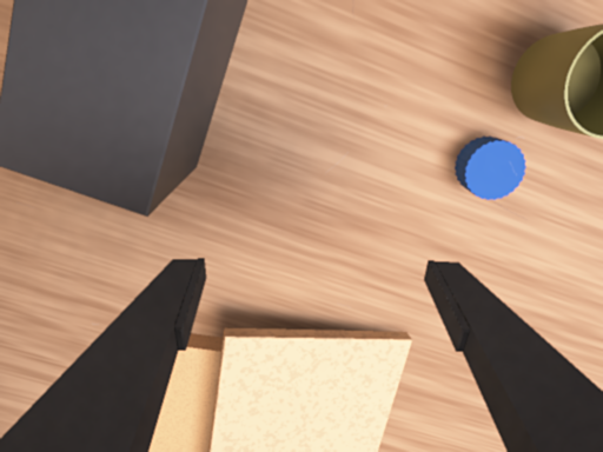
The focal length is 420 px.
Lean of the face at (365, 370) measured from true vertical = 79 degrees
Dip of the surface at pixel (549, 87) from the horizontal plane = 89 degrees
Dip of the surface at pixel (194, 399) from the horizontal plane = 0 degrees
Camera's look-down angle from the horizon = 70 degrees
